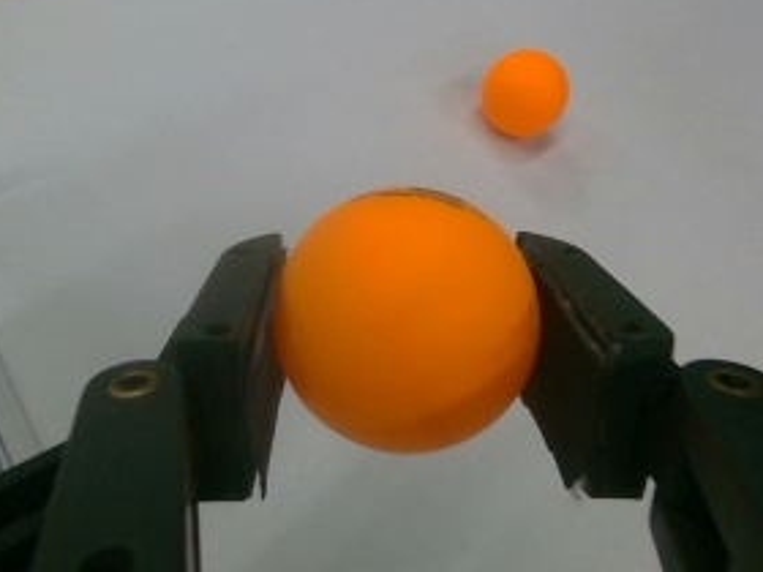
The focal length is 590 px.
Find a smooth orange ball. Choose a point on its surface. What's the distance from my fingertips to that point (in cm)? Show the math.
Where the fingertips would meet: pixel (391, 284), depth: about 11.4 cm
Smooth orange ball: pixel (527, 83), depth: about 26.4 cm
Forward = object depth - fingertip depth = 26.4 - 11.4 = 15.0 cm
Right of the fingertips: about 7.4 cm
Down from the fingertips: about -8.0 cm
Total distance = sqrt(forward^2 + right^2 + down^2) = sqrt(15.0^2 + 7.4^2 + (-8.0)^2) = 18.5 cm
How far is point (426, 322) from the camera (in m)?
0.068
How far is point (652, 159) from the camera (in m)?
0.299
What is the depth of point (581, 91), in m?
0.319
